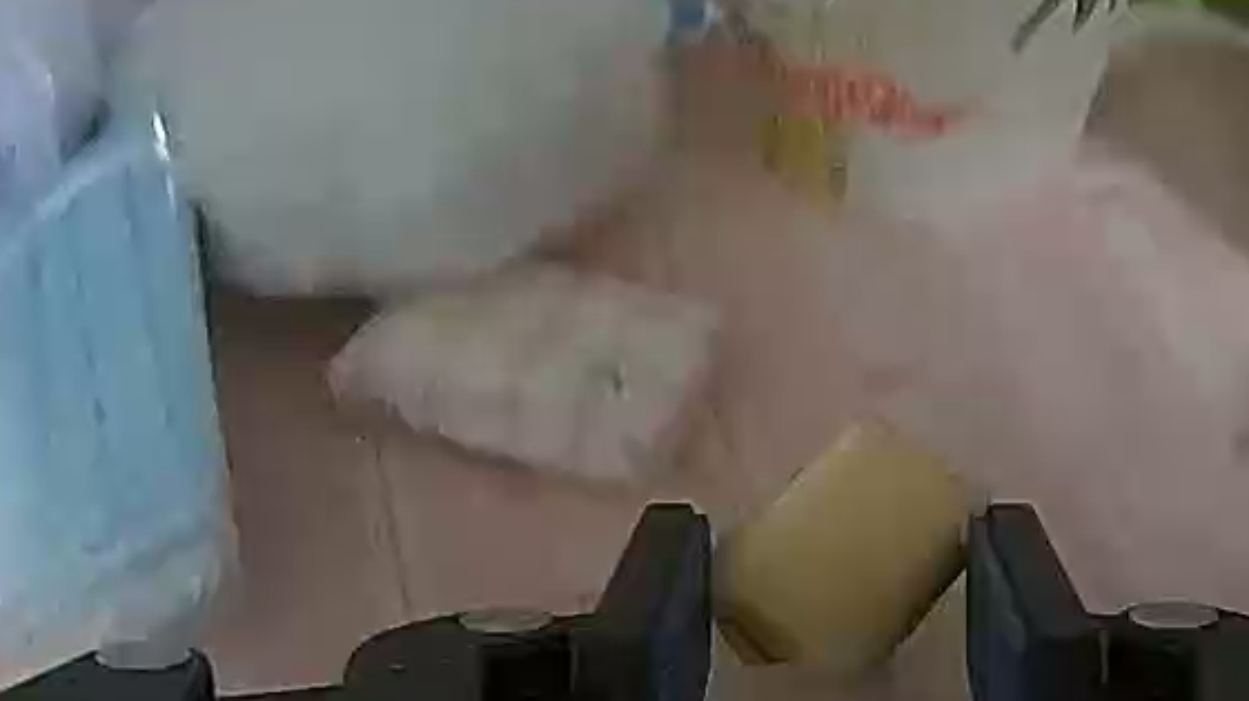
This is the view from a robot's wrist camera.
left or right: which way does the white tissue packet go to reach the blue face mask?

left

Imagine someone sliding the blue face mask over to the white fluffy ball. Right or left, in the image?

right

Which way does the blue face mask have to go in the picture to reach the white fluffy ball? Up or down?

up

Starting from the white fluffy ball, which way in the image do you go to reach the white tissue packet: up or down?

down

